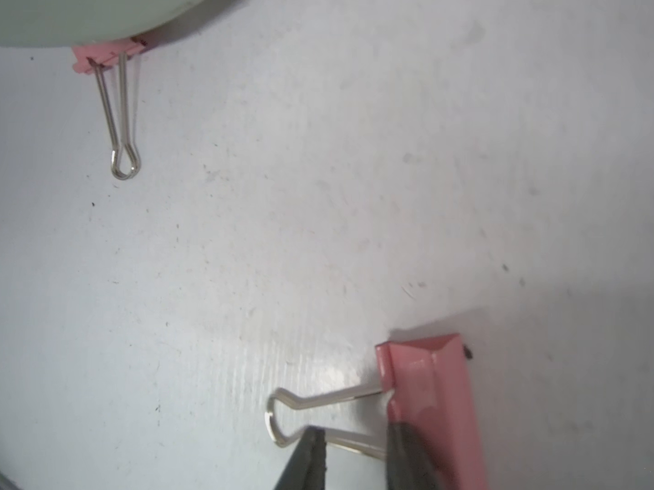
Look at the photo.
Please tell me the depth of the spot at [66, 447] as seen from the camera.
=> Estimated at 17.7 cm.
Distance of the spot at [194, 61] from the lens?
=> Depth: 13.7 cm.
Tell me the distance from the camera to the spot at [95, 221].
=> 16.7 cm, roughly.
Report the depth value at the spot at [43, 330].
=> Approximately 18.9 cm.
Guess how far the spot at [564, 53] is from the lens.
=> Roughly 8.3 cm from the viewpoint.
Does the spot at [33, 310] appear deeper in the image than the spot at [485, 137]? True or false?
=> True
